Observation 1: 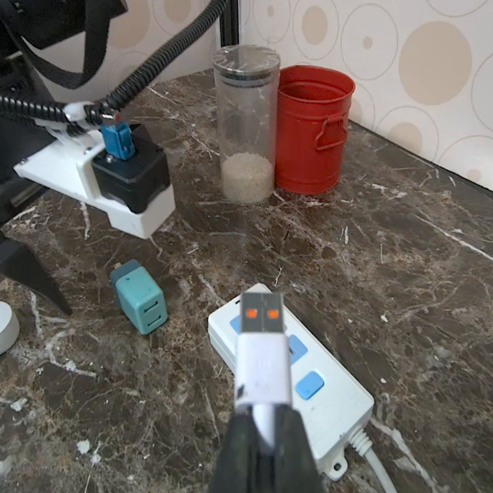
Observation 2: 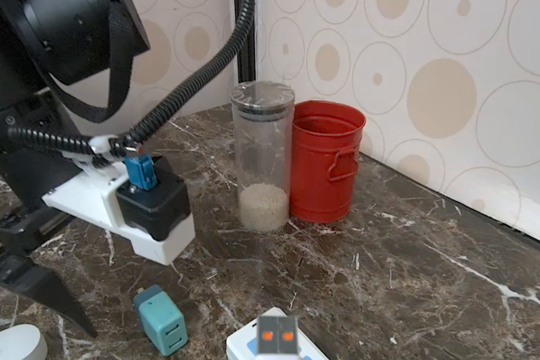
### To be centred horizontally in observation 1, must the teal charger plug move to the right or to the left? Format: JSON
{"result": "right"}

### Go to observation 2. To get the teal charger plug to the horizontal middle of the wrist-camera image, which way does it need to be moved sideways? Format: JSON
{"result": "right"}

